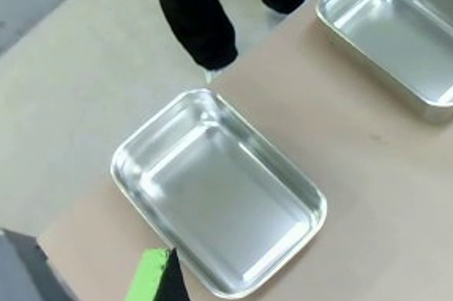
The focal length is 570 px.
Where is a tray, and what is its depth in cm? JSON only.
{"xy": [223, 197], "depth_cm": 54.0}
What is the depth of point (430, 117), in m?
0.548
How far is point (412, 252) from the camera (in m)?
0.512
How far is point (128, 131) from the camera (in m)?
1.623
